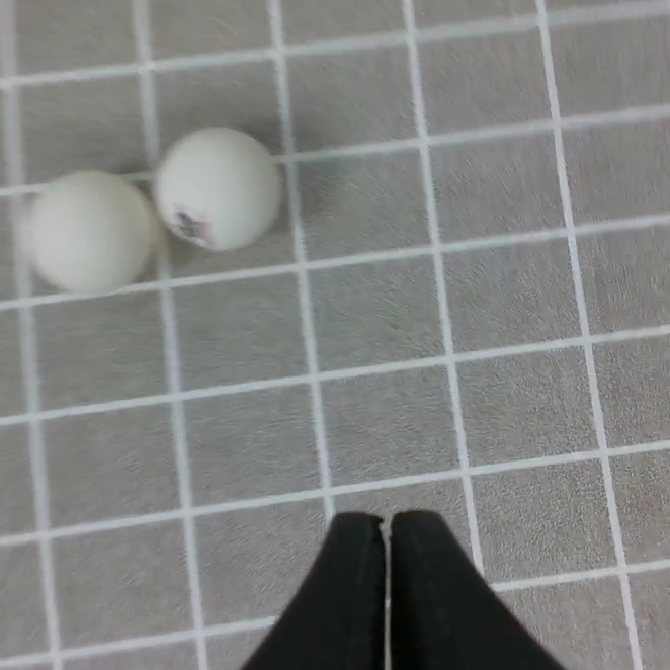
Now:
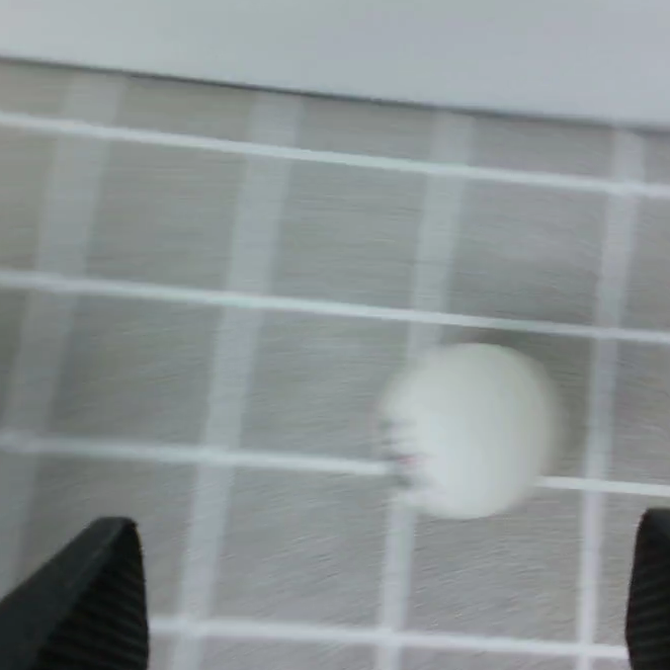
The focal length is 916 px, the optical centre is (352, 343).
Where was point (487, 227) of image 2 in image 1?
out of view
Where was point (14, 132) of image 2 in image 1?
out of view
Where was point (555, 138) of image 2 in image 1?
out of view
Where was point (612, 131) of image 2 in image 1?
out of view
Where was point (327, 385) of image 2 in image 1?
out of view
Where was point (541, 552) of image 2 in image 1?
[86, 21]
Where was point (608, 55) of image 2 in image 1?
out of view
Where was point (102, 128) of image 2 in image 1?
out of view
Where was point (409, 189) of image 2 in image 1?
out of view
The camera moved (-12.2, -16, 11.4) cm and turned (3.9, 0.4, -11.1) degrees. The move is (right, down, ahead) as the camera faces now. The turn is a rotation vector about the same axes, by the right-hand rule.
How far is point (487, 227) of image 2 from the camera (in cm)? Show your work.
Same point in image 1: out of view, so can't triangulate
Estimated depth ≈ 23.8 cm
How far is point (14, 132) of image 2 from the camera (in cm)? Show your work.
Same point in image 1: out of view, so can't triangulate
Estimated depth ≈ 23.5 cm
